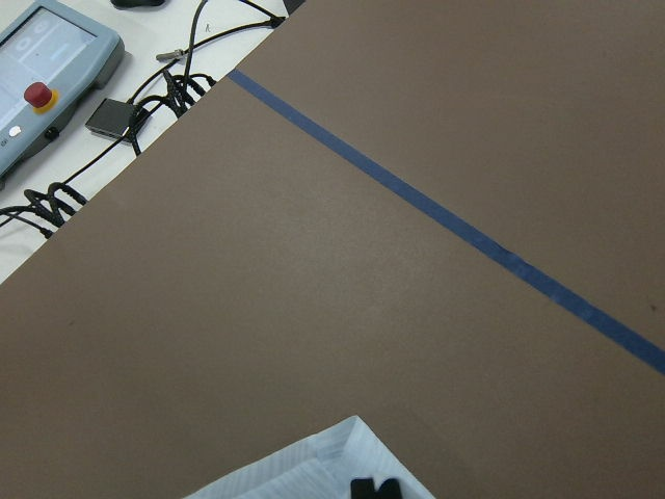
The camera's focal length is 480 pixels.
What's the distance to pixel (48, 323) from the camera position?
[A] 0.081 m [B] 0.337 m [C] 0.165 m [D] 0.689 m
[B] 0.337 m

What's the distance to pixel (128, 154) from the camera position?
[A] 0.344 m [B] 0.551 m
[B] 0.551 m

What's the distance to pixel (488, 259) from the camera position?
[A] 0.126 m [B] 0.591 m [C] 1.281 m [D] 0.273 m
[D] 0.273 m

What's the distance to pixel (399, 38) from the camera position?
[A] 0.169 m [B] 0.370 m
[B] 0.370 m

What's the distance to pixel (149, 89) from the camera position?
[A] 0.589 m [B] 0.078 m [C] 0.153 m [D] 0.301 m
[A] 0.589 m

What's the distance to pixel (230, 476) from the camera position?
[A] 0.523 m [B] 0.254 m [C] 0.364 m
[B] 0.254 m

